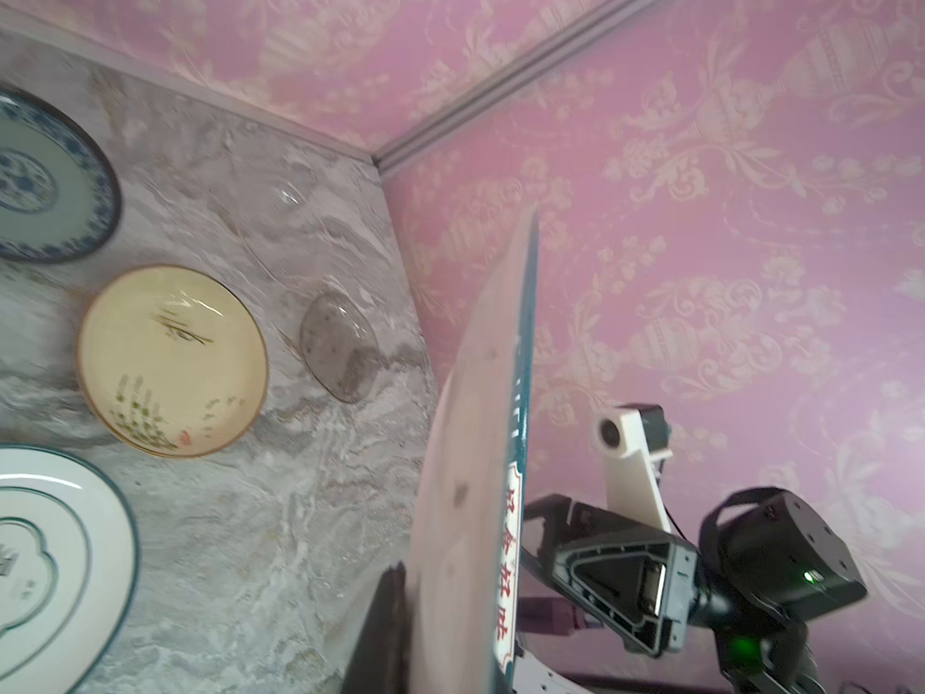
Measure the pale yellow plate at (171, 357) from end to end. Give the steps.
Real size ≈ 17.4 cm
Endpoints: (172, 266), (172, 456)
Size in the image = 456 - 266 = 190 px
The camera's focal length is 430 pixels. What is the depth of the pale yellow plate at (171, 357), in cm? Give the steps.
Depth = focal length · real size / size in the image = 430 · 17.4 / 190 = 39.4 cm
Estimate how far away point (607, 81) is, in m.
0.682
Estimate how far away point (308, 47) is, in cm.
56.3
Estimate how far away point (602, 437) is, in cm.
33.5
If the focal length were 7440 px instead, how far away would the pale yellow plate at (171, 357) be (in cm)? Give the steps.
Depth = focal length · real size / size in the image = 7440 · 17.4 / 190 = 681.3 cm
